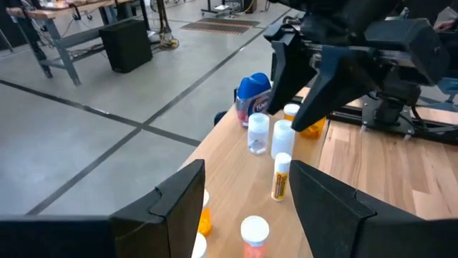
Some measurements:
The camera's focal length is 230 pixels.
hand lined up w/ the larger blue bottle to within 0.05 m? True or false?
Answer: true
how far forward must the claw go to be level with the larger blue bottle
I need it in m. Roughly is fine.
Answer: Around 0.30 m forward.
